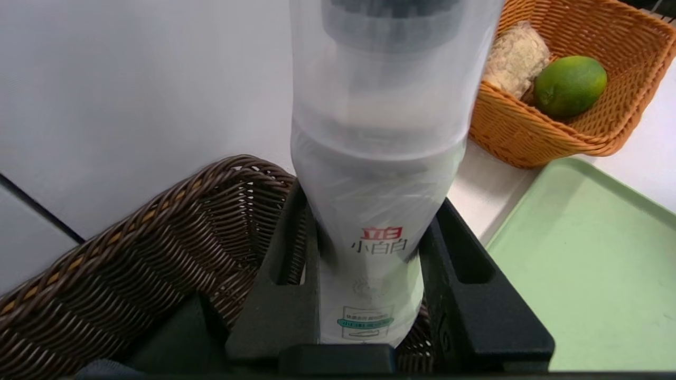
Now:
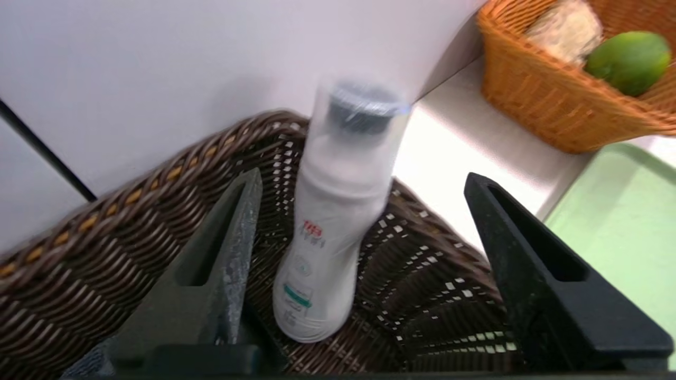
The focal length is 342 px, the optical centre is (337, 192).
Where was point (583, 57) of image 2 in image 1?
[531, 79]
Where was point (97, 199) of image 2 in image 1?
[84, 243]
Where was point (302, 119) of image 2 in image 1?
[260, 162]
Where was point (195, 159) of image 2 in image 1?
[166, 202]
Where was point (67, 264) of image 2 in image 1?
[59, 299]
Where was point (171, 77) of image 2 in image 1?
[141, 140]
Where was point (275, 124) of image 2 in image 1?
[237, 168]
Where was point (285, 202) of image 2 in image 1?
[252, 231]
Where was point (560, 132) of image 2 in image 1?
[510, 150]
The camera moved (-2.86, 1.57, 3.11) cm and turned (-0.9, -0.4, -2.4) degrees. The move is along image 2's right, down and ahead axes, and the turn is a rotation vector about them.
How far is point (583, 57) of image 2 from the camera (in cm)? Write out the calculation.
In image 1: (531, 79)
Lens distortion: small
Corrected for the turn = (531, 79) rotated by (0.9, 0.4, 2.4) degrees = (540, 81)
Parallax in x = 540 - 583 = -43 px
Pixels from centre = 540 - 337 = 203 px
Depth = (focal length · move right - pixels from centre · move ahead) / parallax = (342 · (-2.86) - 203 · 3.11) / (-43) = (-978.12 - 631.33) / (-43) = -1609.45 / (-43) = 37.4 cm
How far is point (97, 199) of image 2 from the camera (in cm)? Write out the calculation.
In image 1: (84, 243)
Lens distortion: small
Corrected for the turn = (84, 243) rotated by (0.9, 0.4, 2.4) degrees = (86, 227)
Parallax in y = 227 - 199 = 28 px
Pixels from centre = 227 - 192 = 35 px
Depth = (focal length · move down - pixels from centre · move ahead) / parallax = (342 · 1.57 - 35 · 3.11) / 28 = (536.94 - 108.85) / 28 = 428.09 / 28 = 15.3 cm
